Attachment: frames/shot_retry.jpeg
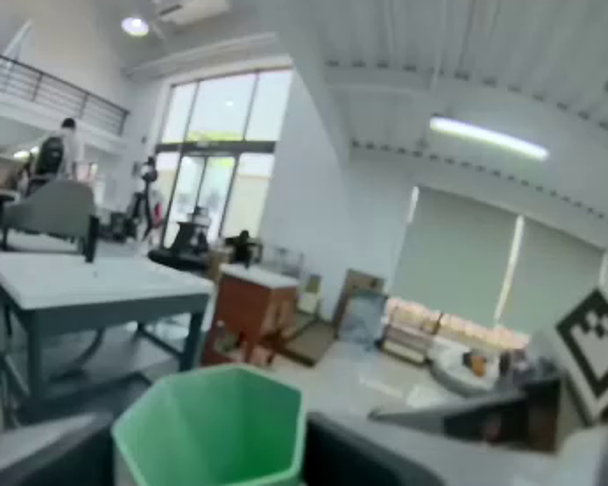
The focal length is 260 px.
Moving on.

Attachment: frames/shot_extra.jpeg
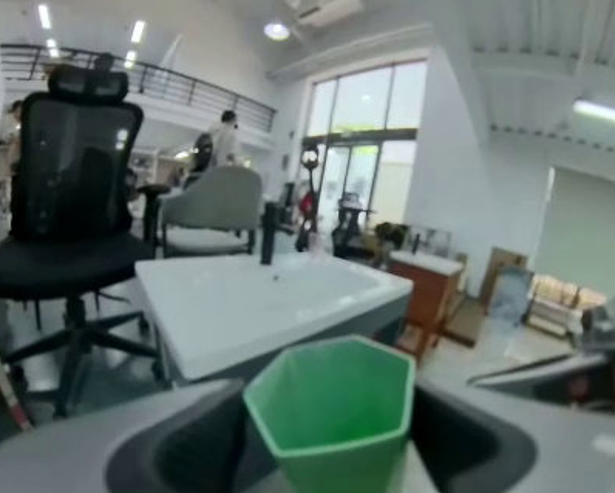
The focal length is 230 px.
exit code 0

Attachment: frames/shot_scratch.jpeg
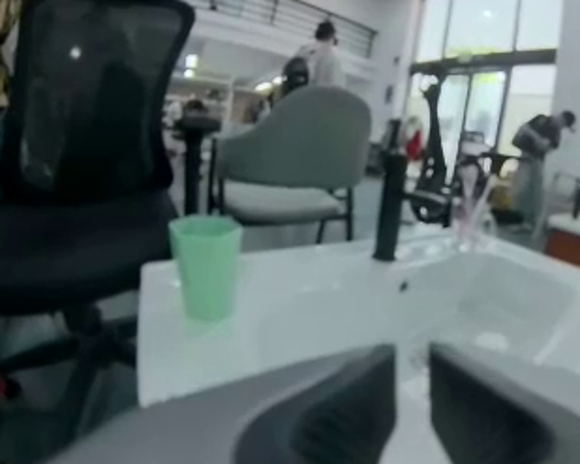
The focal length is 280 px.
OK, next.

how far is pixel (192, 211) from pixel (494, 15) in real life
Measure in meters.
Approximately 5.763 m
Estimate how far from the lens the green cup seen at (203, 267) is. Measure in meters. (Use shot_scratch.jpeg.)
Approximately 0.280 m
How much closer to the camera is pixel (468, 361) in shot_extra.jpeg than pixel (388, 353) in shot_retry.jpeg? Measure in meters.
2.223 m
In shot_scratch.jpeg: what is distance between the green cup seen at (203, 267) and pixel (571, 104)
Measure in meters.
Approximately 4.432 m
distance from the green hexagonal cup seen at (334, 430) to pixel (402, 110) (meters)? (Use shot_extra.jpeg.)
Approximately 5.647 m
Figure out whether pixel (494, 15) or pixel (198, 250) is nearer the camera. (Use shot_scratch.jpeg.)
Pixel (198, 250)
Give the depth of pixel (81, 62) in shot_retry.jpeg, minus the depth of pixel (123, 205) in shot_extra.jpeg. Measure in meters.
3.304 m
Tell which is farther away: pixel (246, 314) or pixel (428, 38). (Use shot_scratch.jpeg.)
Pixel (428, 38)
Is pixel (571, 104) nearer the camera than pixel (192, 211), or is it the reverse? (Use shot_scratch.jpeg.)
Pixel (192, 211)
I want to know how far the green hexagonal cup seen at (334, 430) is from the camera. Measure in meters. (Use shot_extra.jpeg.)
Approximately 0.115 m
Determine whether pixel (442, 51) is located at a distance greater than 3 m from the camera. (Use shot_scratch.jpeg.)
Yes
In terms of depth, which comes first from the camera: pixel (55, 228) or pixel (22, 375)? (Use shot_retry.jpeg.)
Pixel (22, 375)
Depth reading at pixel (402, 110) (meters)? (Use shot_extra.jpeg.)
Approximately 4.429 m
